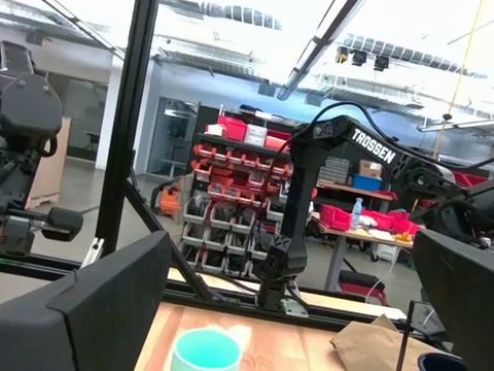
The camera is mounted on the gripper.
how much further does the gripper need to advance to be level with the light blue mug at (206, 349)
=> about 0.235 m
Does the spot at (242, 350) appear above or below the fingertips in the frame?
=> below
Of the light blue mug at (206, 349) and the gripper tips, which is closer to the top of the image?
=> the gripper tips
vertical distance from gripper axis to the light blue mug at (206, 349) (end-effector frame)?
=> 0.295 m down
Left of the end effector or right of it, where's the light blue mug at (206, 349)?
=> left
